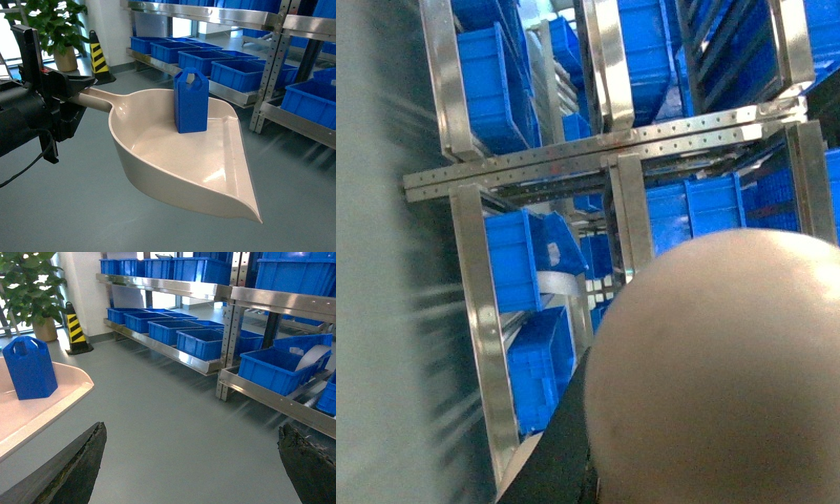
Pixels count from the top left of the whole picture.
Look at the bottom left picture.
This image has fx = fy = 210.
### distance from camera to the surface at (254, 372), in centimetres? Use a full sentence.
Seen from the camera, the surface at (254, 372) lies at a depth of 134.6 cm.

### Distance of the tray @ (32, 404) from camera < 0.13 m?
No

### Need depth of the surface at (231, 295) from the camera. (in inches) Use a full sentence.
The range from the camera to the surface at (231, 295) is 50.1 in.

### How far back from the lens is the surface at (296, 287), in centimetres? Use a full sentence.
The z-distance from the camera to the surface at (296, 287) is 102.8 cm.

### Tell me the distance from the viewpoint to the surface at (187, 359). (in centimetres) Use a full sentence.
The distance between the lens and the surface at (187, 359) is 174.4 cm.

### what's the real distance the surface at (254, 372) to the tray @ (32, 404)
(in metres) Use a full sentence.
In the real scene, the surface at (254, 372) and the tray @ (32, 404) are separated by 1.282 m, point to point.

